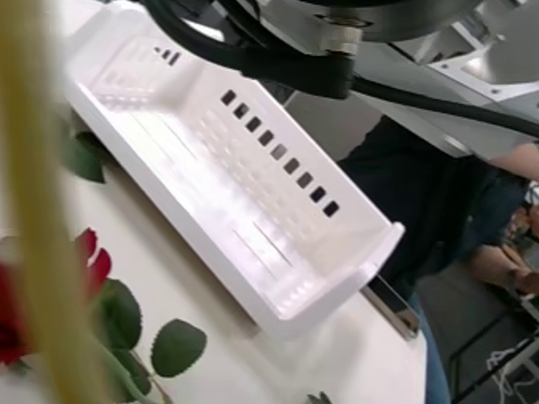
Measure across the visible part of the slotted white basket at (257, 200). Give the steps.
Actual span: about 35.8 cm
Edges: (83, 28), (349, 295)
Apparent span = sqrt((349 - 83)^2 + (295 - 28)^2) = 377 px
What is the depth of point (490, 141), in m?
0.275
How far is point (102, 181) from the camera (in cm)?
58.1
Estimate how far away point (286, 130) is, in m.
0.812
